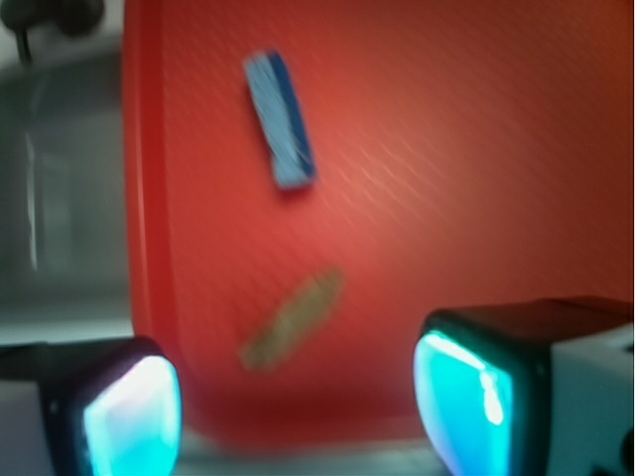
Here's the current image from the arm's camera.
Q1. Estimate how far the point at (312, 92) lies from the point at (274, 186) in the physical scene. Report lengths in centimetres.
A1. About 5.8 cm, straight-line.

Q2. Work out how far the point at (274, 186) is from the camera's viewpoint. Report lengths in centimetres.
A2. Roughly 18.2 cm from the viewpoint.

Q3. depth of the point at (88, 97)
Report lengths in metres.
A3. Depth: 0.196 m.

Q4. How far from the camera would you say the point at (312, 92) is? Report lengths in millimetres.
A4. Around 184 mm.

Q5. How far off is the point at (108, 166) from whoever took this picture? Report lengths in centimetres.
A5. 19.2 cm or so.

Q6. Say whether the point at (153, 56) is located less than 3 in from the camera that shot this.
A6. No.

